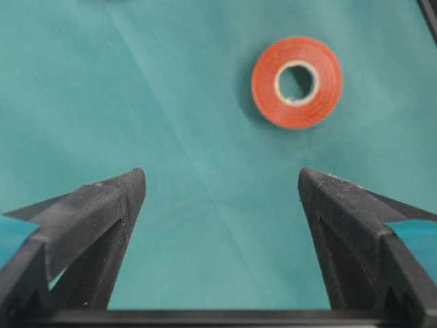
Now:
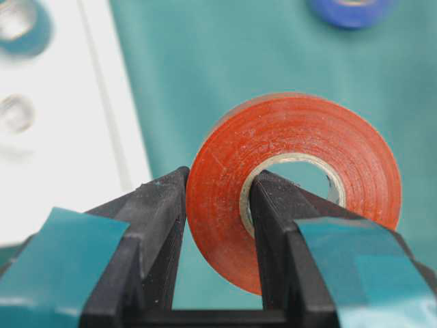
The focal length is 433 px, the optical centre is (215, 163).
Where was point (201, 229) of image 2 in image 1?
moved
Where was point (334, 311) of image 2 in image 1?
on the gripper
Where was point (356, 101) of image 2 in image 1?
[159, 57]
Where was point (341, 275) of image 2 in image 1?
on the gripper
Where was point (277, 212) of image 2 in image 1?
on the gripper
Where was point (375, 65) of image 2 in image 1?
[162, 13]
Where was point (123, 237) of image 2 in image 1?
on the gripper
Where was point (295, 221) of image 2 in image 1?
on the gripper
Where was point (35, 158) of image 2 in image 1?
out of view
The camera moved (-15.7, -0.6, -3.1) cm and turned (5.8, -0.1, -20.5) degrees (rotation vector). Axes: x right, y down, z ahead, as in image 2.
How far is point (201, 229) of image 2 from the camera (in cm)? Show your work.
Match in image 1: it moved, so can't triangulate
Depth by eye ≈ 15.3 cm
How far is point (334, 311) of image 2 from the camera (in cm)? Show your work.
Match in image 1: it moves with the camera, so can't triangulate
Depth by eye ≈ 7.0 cm
